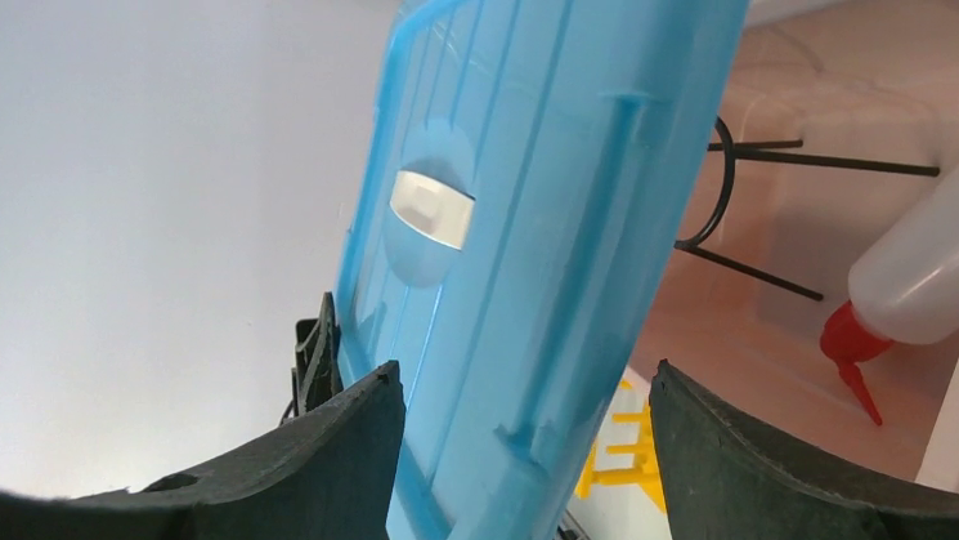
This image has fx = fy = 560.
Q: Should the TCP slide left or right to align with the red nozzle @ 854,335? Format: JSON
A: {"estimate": "right"}
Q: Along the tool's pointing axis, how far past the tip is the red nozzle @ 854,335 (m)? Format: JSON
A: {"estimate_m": 0.105}
